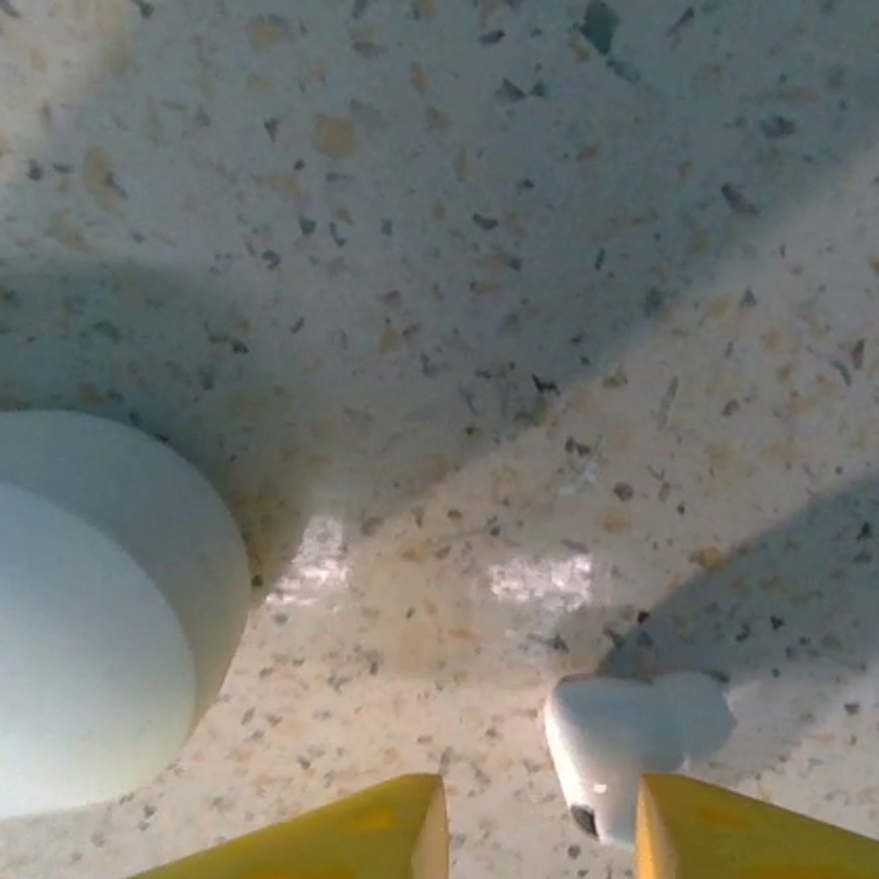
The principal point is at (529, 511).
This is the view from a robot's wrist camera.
If the gripper had to move its fingertip point to the small white earbud, what x, y, z displacement in m along the camera axes (x forward, y left, z up) would that be?
Answer: [0.007, -0.010, 0.006]
